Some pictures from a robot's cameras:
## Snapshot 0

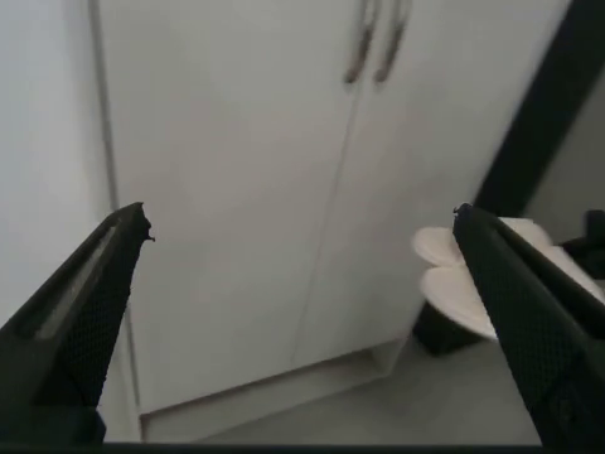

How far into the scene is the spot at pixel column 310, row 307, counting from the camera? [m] around 0.590 m
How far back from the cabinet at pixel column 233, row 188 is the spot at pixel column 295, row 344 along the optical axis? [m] around 0.238 m
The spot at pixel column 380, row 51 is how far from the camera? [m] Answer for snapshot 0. around 0.398 m
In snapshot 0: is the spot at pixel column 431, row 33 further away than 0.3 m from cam yes
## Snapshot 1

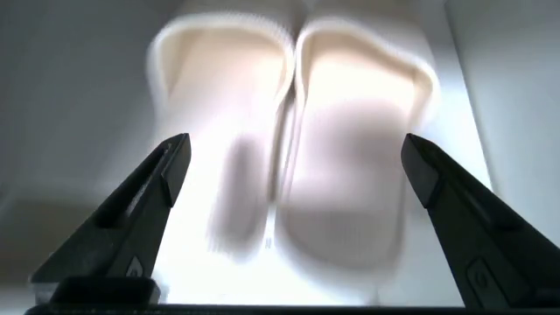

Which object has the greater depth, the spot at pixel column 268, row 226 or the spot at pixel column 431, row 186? the spot at pixel column 268, row 226
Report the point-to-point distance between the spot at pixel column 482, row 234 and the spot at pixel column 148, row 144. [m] around 0.178 m
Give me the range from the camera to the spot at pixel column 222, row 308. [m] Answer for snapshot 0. around 0.498 m
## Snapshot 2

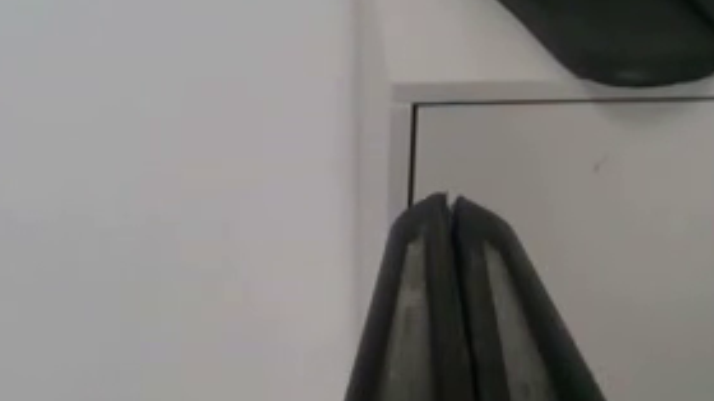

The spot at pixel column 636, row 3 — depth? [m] around 0.365 m
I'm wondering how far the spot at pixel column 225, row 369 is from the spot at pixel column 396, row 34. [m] around 0.535 m
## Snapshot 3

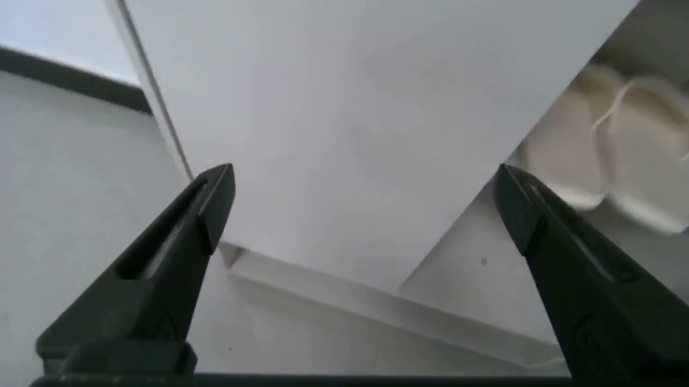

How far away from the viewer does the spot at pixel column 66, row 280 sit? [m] around 0.571 m
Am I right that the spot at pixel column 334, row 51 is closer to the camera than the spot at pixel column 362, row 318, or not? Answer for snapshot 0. yes
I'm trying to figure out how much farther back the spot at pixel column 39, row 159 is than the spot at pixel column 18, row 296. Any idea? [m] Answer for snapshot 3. around 0.140 m
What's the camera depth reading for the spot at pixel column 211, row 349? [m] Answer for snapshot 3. around 0.526 m
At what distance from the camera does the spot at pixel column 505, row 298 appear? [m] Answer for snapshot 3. around 0.469 m
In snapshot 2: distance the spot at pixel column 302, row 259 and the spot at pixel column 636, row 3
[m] around 0.437 m
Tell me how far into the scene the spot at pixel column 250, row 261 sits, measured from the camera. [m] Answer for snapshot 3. around 0.589 m
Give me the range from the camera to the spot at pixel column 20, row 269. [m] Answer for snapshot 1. around 0.153 m
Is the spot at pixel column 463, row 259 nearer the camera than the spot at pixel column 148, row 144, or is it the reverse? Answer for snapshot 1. the spot at pixel column 463, row 259
